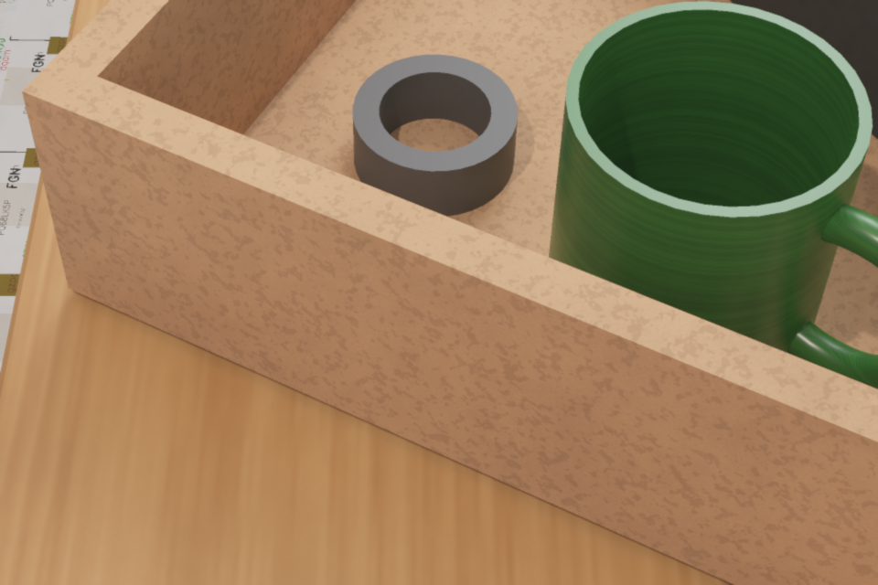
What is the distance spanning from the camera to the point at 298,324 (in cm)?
42.6

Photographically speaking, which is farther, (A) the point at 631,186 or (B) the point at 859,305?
(B) the point at 859,305

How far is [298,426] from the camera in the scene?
446 millimetres

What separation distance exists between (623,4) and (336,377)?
179 millimetres

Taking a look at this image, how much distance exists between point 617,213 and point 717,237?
0.02m

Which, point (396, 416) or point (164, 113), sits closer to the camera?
point (164, 113)

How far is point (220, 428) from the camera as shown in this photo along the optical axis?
0.45 m

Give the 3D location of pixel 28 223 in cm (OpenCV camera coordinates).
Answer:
(-39.5, -6.7, 164.6)

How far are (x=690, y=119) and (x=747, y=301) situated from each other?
6.9 centimetres

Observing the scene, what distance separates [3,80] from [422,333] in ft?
4.78

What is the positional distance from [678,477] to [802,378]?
47 millimetres

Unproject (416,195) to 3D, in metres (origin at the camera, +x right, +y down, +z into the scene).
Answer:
(-0.006, -0.027, 0.479)

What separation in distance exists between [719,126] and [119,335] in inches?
6.73

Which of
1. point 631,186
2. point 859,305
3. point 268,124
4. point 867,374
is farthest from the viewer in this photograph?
point 268,124

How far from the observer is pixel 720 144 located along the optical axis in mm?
460

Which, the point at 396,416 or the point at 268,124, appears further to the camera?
the point at 268,124

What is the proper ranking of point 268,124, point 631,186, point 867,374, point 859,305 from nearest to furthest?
point 631,186 → point 867,374 → point 859,305 → point 268,124

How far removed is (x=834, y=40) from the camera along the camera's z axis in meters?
0.51

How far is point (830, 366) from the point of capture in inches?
16.81

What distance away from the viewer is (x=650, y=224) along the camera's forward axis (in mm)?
390

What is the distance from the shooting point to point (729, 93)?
1.460 feet

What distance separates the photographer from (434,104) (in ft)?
1.66

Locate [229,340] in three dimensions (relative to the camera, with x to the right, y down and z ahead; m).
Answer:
(-0.055, 0.013, 0.449)
